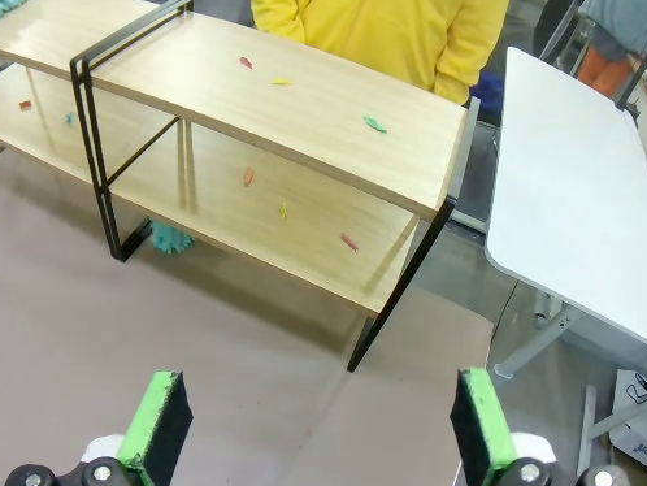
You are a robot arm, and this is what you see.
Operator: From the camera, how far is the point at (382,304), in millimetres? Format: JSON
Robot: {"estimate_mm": 553}
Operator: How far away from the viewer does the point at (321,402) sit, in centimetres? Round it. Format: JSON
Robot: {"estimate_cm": 60}
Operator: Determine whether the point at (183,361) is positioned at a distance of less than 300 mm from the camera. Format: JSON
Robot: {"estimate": false}
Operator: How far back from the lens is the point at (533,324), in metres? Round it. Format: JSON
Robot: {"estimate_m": 1.70}
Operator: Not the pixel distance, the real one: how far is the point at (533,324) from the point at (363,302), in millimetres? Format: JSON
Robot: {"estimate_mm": 1412}
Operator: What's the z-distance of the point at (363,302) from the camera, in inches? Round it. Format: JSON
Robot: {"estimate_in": 22}
